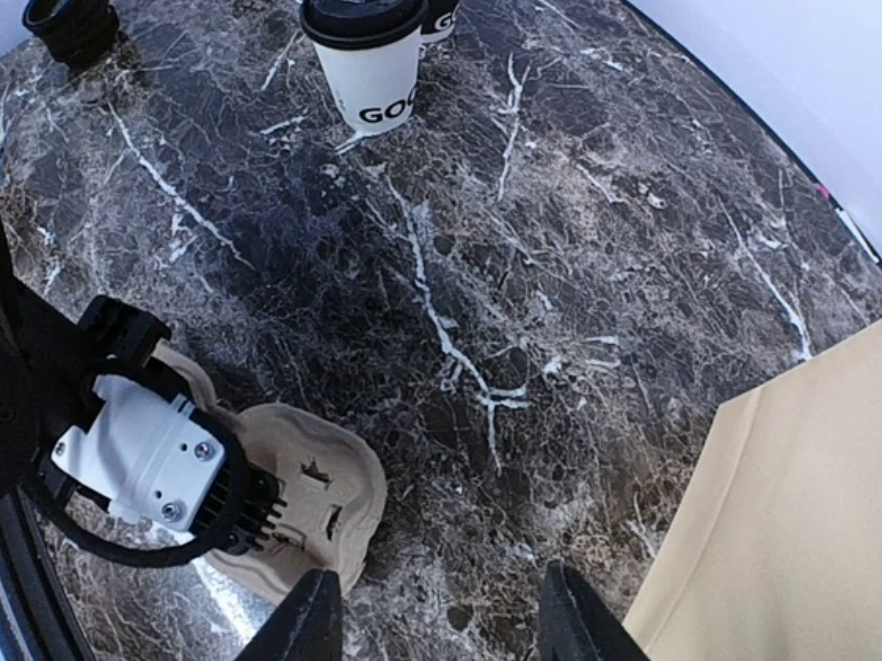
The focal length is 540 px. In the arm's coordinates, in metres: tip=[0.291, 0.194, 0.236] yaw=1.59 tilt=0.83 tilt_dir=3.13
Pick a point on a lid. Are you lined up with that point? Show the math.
Lid: at (357, 7)
Where the gripper would land if lowered straight down: (431, 550)
Error right in the image: about -0.050 m
Error up in the image: about 0.318 m
Image right, in the arm's axes = (cos(yaw), sin(yaw)) = (cos(1.59), sin(1.59)) = (-0.019, 1.000)
Image up, in the arm's axes = (-sin(yaw), cos(yaw)) = (-1.000, -0.019)
Move = error right * image right + error up * image up = -0.050 * (-0.019, 1.000) + 0.318 * (-1.000, -0.019) = (-0.317, -0.056) m
Target = tip + move = (0.291, 0.194) + (-0.317, -0.056) = (-0.026, 0.138) m
Distance to move = sqrt((-0.317)^2 + (-0.056)^2) = 0.322 m
Lined up (within 0.02 m)? 0.322 >= 0.02, so no
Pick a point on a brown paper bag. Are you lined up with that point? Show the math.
Brown paper bag: at (801, 578)
Where the gripper would land if lowered straight down: (431, 550)
Error right in the image: about 0.137 m
Error up in the image: about -0.019 m
Image right, in the arm's axes = (cos(yaw), sin(yaw)) = (cos(1.59), sin(1.59)) = (-0.019, 1.000)
Image up, in the arm's axes = (-sin(yaw), cos(yaw)) = (-1.000, -0.019)
Move = error right * image right + error up * image up = 0.137 * (-0.019, 1.000) + (-0.019) * (-1.000, -0.019) = (0.016, 0.137) m
Target = tip + move = (0.291, 0.194) + (0.016, 0.137) = (0.307, 0.331) m
Distance to move = sqrt(0.016^2 + 0.137^2) = 0.138 m
Lined up (within 0.02 m)? 0.138 >= 0.02, so no
